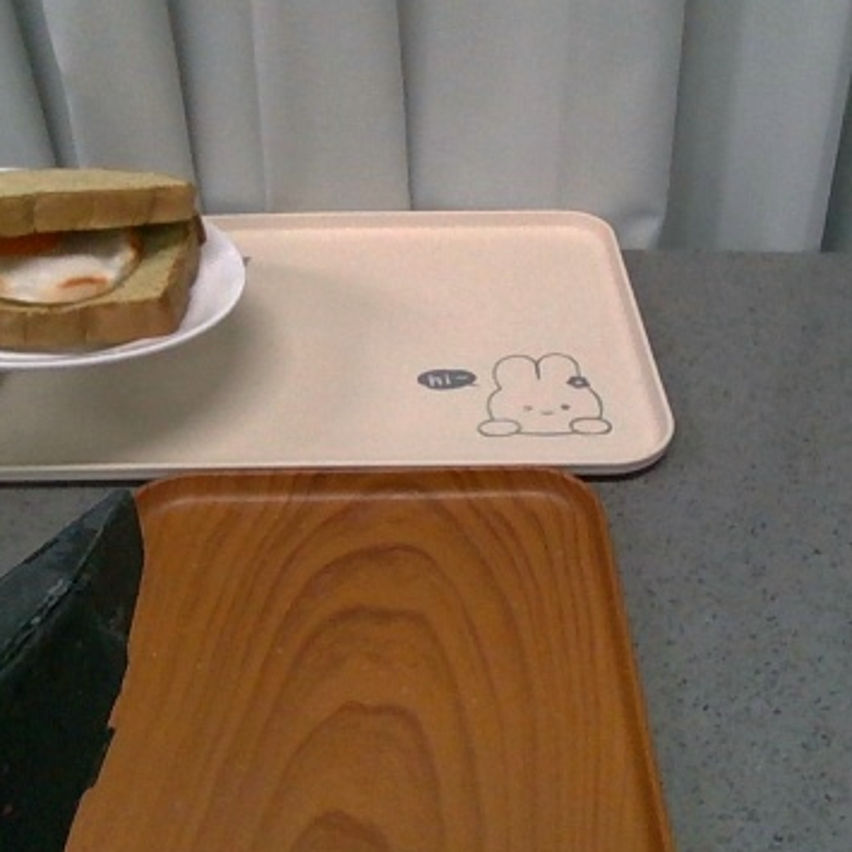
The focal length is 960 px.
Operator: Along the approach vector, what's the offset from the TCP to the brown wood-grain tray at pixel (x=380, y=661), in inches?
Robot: approx. 6.8in
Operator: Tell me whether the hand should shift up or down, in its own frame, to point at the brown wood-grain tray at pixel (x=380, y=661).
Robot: down
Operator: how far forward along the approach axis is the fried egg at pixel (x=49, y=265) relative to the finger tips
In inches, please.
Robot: approx. 12.3in
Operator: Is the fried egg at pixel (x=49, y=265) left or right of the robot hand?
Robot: left
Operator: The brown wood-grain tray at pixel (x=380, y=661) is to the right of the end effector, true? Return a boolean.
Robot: false
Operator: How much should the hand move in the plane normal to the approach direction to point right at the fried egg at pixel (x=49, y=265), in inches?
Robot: left by 7.5in, then down by 5.4in
